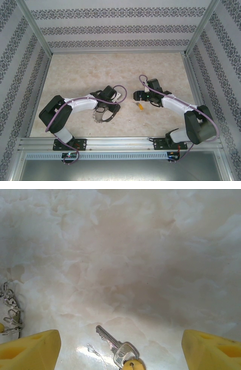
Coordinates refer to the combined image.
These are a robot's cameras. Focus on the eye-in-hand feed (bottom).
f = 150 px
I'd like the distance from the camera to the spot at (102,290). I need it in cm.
16.3cm
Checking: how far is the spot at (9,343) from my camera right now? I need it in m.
0.072m
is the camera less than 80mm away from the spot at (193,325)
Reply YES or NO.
NO
